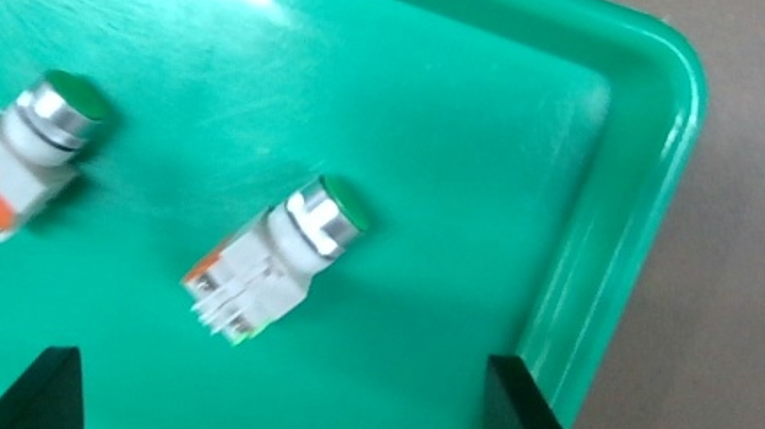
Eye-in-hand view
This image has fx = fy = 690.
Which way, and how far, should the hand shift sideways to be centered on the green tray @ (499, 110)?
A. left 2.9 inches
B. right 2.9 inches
B.
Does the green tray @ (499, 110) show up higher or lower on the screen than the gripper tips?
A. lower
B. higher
B.
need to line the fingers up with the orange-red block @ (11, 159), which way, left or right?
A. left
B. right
A.
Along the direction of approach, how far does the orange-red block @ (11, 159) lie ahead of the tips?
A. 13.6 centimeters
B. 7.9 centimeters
B.
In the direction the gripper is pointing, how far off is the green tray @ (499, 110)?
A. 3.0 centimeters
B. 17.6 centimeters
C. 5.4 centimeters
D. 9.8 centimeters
D.
